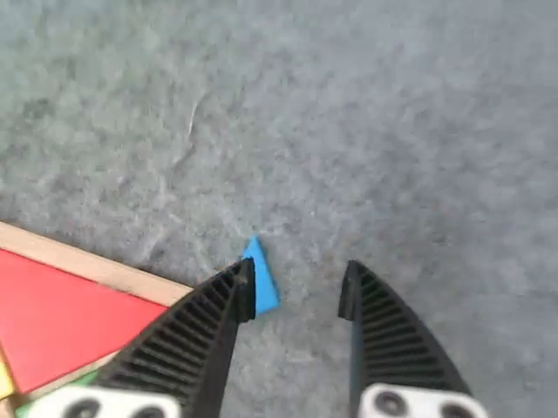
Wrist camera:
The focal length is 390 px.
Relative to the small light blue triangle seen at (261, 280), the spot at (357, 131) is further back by 30 millimeters.
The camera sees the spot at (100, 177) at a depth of 191 millimeters.
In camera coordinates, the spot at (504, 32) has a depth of 254 millimeters.
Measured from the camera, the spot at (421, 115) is 232 millimeters away.
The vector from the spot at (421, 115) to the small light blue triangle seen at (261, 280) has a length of 134 millimeters.
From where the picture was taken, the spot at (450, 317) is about 213 millimeters away.
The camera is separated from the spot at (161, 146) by 200 millimeters.
